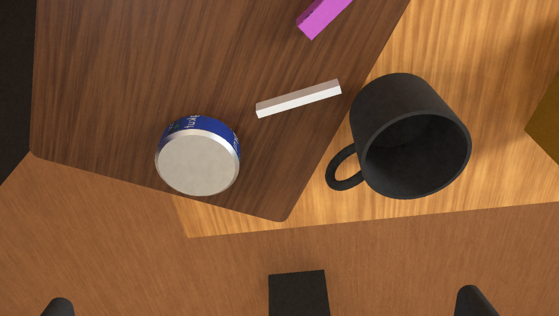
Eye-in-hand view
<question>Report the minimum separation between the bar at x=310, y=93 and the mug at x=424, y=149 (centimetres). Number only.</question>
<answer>2.0</answer>
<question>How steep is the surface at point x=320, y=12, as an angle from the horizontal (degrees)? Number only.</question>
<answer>0</answer>
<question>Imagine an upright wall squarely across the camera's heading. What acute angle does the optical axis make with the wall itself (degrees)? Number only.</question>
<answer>36</answer>
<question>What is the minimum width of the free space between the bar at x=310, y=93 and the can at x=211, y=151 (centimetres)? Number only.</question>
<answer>3.5</answer>
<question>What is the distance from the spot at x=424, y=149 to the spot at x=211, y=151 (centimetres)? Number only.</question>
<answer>21.6</answer>
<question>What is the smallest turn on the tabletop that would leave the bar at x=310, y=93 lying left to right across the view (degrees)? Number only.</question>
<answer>18</answer>
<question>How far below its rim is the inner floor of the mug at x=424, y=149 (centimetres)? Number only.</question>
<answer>7.8</answer>
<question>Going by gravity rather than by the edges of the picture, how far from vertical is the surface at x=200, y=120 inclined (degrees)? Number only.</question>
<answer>0</answer>
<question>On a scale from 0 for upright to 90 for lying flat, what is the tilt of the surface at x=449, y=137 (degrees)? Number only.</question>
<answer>2</answer>
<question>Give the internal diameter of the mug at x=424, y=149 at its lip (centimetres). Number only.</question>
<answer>8.8</answer>
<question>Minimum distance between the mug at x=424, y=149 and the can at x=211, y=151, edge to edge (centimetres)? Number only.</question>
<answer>8.8</answer>
